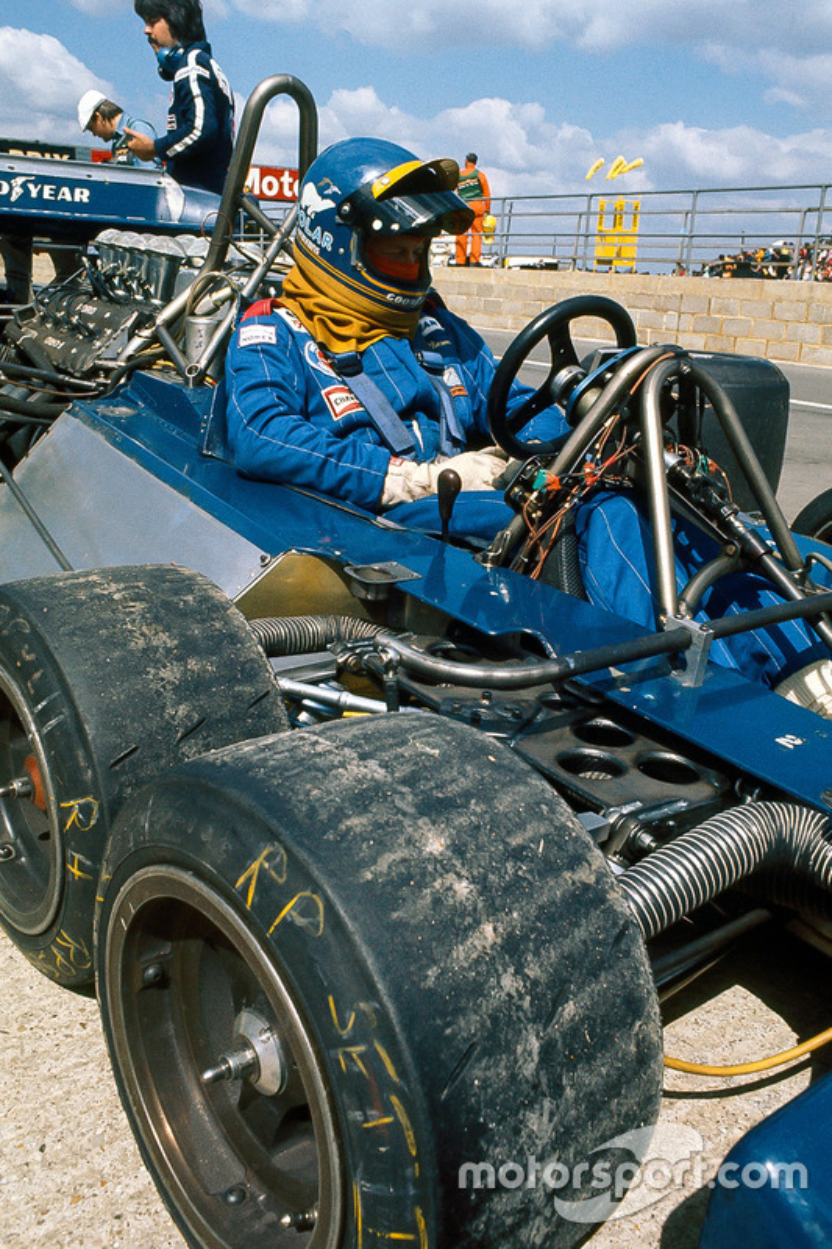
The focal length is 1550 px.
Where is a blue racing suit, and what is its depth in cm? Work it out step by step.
Pixel: (333, 419)
Edge pixels: (227, 412), (558, 412)
Size in the image = 558 - 227 = 331 px
Real size ≈ 59.4 cm
Depth = focal length × real size / size in the image = 1550 × 59.4 / 331 = 278.2 cm
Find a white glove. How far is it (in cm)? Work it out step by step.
Pixel: (428, 475)
Edge pixels: (384, 486), (504, 462)
Size in the image = √((504 - 384)² + (486 - 462)²) = 122 px
Real size ≈ 21.0 cm
Depth = focal length × real size / size in the image = 1550 × 21.0 / 122 = 266.8 cm
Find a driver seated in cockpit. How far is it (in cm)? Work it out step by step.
Pixel: (369, 348)
Edge pixels: (353, 139), (381, 508)
Size in the image = √((381 - 353)² + (508 - 139)²) = 370 px
Real size ≈ 66.7 cm
Depth = focal length × real size / size in the image = 1550 × 66.7 / 370 = 279.4 cm
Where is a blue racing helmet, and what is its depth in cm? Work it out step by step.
Pixel: (373, 211)
Edge pixels: (298, 263), (456, 163)
Size in the image = √((456 - 298)² + (263 - 163)²) = 187 px
Real size ≈ 33.5 cm
Depth = focal length × real size / size in the image = 1550 × 33.5 / 187 = 277.7 cm
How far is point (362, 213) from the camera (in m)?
2.727
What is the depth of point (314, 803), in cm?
166.4
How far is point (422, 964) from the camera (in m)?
1.591
